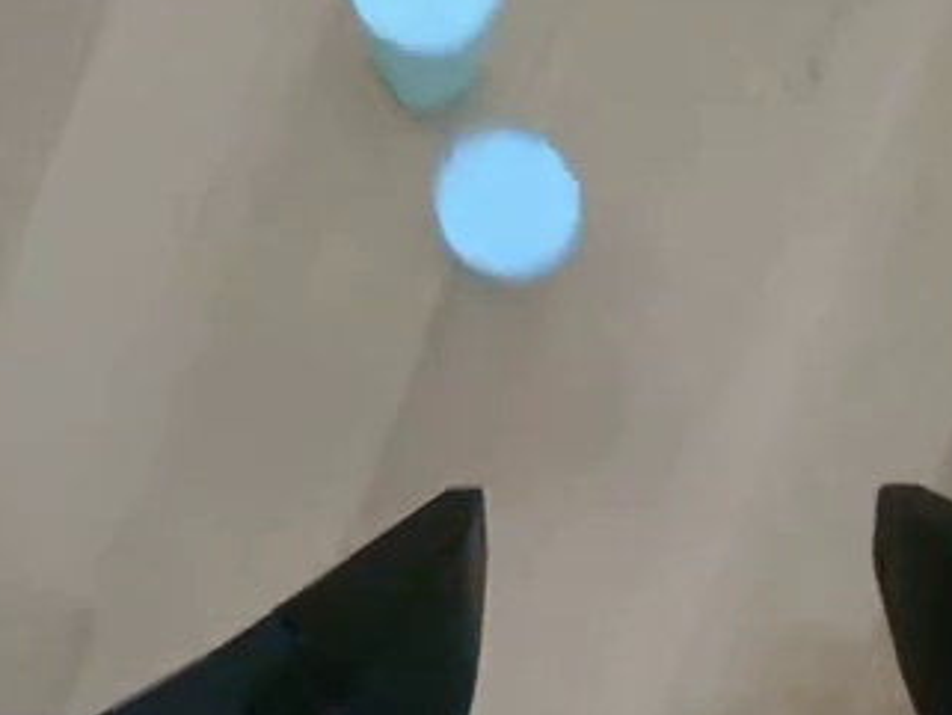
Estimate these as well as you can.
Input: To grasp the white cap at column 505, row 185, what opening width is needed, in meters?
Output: 0.026
